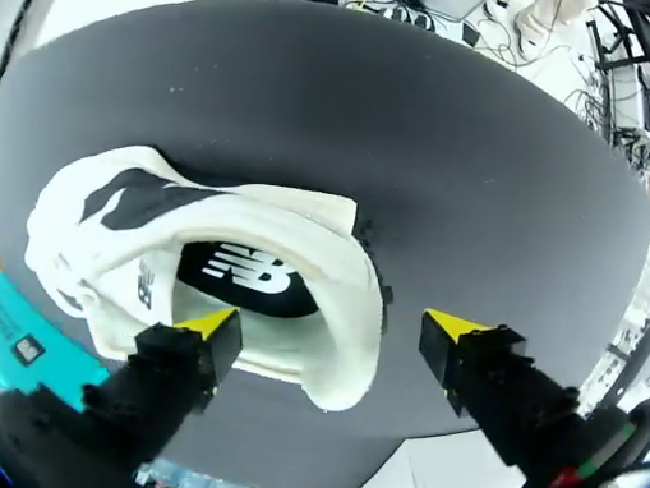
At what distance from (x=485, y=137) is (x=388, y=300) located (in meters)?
0.14

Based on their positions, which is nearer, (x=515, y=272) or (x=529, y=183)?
(x=529, y=183)

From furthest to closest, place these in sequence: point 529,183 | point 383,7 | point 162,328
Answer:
point 383,7 > point 529,183 > point 162,328

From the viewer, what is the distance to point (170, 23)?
5.21 inches

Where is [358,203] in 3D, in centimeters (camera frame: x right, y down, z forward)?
(2.2, -2.7, 17.8)

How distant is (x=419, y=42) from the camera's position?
14.1 cm

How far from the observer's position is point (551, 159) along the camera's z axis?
0.16 m

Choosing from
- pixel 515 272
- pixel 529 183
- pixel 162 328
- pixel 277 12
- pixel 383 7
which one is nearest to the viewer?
pixel 162 328

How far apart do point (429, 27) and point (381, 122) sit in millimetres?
806

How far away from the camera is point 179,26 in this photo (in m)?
0.13

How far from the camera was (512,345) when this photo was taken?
63mm

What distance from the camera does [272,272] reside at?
155mm

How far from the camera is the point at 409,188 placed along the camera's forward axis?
0.17m

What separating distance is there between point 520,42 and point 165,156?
1.38 m

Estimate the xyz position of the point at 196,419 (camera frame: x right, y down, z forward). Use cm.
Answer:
(-16.5, 23.2, 26.4)

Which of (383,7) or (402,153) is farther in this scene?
(383,7)

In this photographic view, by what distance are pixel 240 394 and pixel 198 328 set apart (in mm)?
208

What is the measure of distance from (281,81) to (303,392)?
266mm

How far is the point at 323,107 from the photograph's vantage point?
0.16 m

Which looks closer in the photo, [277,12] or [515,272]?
[277,12]

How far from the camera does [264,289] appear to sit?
0.16 m

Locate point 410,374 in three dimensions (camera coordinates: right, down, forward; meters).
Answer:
(0.081, 0.127, 0.227)
